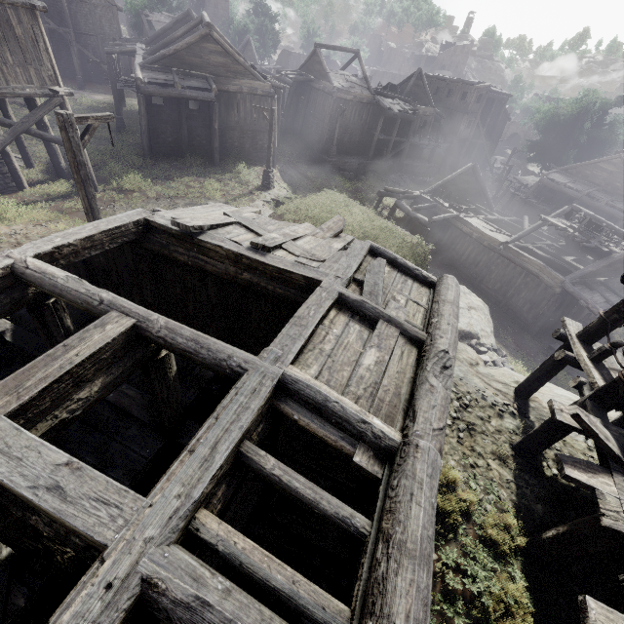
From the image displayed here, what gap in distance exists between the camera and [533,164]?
73312 mm

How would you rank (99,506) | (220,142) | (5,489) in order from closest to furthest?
(99,506)
(5,489)
(220,142)

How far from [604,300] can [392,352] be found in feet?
68.7

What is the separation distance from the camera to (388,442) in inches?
154

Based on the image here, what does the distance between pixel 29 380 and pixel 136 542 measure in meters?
2.19

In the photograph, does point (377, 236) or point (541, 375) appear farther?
point (377, 236)

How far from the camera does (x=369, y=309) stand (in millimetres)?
5539

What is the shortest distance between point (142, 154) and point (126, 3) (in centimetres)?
3782

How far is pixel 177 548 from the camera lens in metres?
2.60

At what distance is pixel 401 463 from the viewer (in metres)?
3.59

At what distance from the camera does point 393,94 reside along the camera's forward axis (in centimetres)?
3478

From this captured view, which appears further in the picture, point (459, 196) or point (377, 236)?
point (459, 196)

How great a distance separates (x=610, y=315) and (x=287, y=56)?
248 ft

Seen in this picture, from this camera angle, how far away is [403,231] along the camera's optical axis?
19891mm

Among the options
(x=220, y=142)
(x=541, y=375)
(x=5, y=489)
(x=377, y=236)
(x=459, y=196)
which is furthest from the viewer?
(x=459, y=196)

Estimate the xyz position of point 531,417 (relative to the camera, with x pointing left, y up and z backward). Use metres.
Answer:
(-6.49, -3.12, -9.20)

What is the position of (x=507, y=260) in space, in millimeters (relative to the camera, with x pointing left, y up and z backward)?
(-13432, 3517, -21438)

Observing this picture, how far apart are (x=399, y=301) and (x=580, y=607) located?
4806 millimetres

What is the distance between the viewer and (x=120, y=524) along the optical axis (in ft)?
8.42

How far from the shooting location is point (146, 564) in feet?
7.86

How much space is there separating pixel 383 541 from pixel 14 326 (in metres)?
9.16

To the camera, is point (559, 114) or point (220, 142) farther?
point (559, 114)

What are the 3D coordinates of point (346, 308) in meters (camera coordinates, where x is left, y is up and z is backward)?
(-0.62, 0.06, -5.62)
